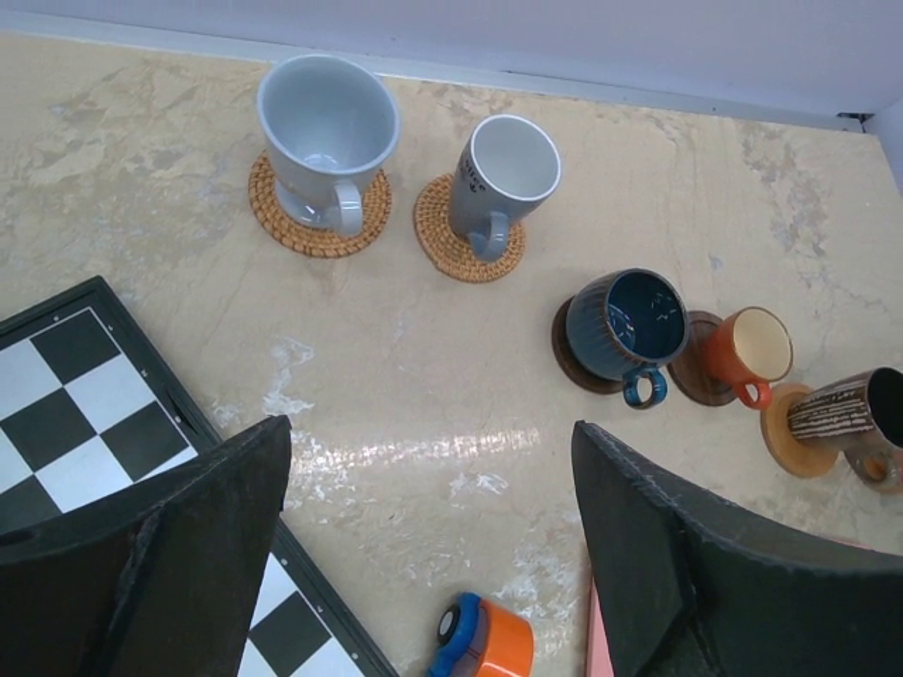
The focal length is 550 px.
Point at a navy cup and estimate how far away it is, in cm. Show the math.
Pixel: (644, 302)
Edge pixels: (597, 374), (670, 287)
Span in pixels = sqrt((670 - 597)**2 + (374 - 287)**2) = 114 px
True span ~ 8.9 cm
Distance = focal length * true span / span in pixels = 550 * 8.9 / 114 = 42.9 cm
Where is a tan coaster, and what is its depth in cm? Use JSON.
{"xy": [315, 243], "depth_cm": 41.0}
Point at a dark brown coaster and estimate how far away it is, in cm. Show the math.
Pixel: (703, 388)
Edge pixels: (688, 313), (706, 406)
Span in pixels = sqrt((706 - 688)**2 + (406 - 313)**2) = 95 px
True span ~ 8.7 cm
Distance = focal length * true span / span in pixels = 550 * 8.7 / 95 = 50.4 cm
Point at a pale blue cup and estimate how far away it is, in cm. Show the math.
Pixel: (330, 120)
Edge pixels: (287, 213), (350, 62)
Span in pixels = sqrt((350 - 287)**2 + (213 - 62)**2) = 164 px
True span ~ 11.3 cm
Distance = focal length * true span / span in pixels = 550 * 11.3 / 164 = 37.9 cm
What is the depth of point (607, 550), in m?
0.114
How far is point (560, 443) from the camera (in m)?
0.436
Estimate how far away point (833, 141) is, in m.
0.674
